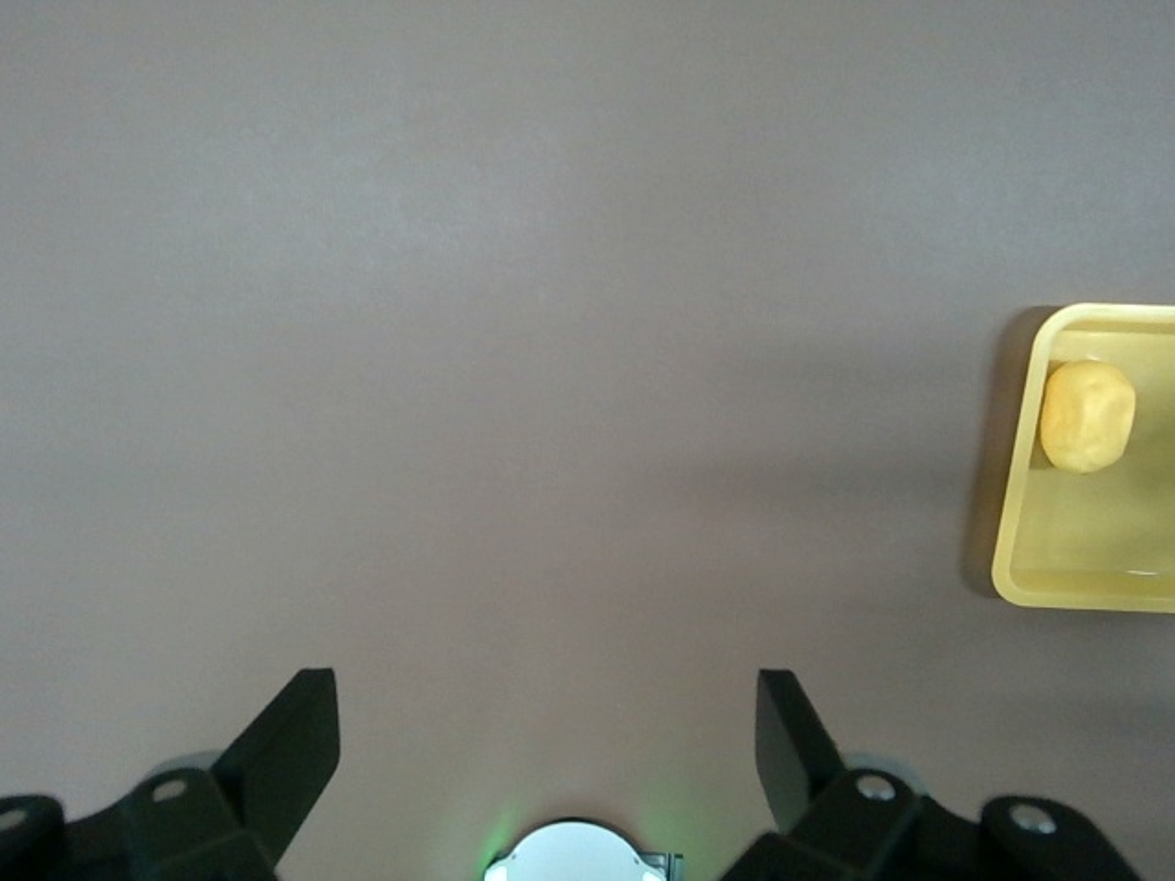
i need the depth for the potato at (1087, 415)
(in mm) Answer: Roughly 561 millimetres
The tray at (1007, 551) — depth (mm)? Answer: Roughly 613 millimetres
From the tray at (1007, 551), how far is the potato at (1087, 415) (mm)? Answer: Roughly 131 millimetres
